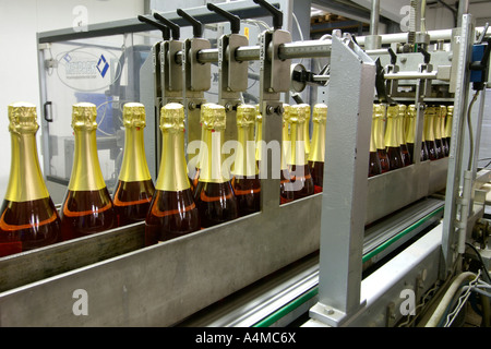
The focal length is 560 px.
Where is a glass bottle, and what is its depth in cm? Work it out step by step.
Location: (171, 183)
Endpoints: (169, 239), (175, 103)
Span in pixels = sqrt((175 - 169)**2 + (239 - 103)**2) = 136 px
Physical span ~ 22.7 cm
Distance from the camera = focal length * physical span / span in pixels = 560 * 22.7 / 136 = 93.5 cm
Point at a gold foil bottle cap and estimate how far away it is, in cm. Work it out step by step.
Location: (22, 118)
Endpoints: (14, 103), (30, 132)
Span in pixels = sqrt((30 - 14)**2 + (132 - 103)**2) = 33 px
Physical span ~ 4.6 cm
Distance from the camera = focal length * physical span / span in pixels = 560 * 4.6 / 33 = 78.1 cm
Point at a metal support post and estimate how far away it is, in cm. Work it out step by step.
Location: (345, 183)
Endpoints: (336, 325), (351, 41)
Span in pixels = sqrt((351 - 336)**2 + (325 - 41)**2) = 284 px
Physical span ~ 41.6 cm
Distance from the camera = focal length * physical span / span in pixels = 560 * 41.6 / 284 = 82.0 cm
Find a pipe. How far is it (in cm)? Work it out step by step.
Location: (448, 298)
Endpoints: (428, 326), (468, 272)
Span in pixels = sqrt((468 - 428)**2 + (326 - 272)**2) = 67 px
Physical span ~ 15.1 cm
Distance from the camera = focal length * physical span / span in pixels = 560 * 15.1 / 67 = 126.2 cm
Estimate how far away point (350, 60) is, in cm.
78.7
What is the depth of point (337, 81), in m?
0.802
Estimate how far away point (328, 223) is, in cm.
83.6
